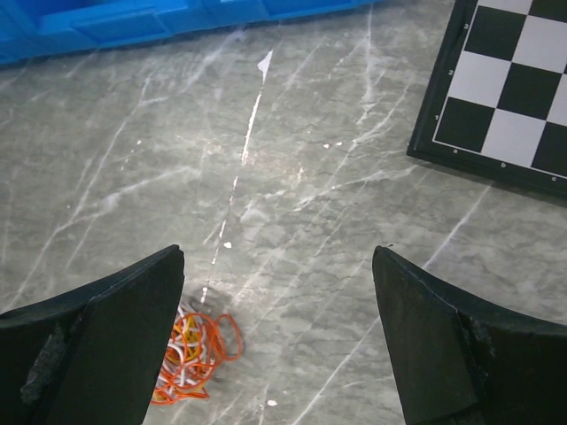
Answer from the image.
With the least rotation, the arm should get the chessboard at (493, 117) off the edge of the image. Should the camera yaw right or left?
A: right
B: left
B
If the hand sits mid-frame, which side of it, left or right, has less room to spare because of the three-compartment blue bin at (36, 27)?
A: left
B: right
A
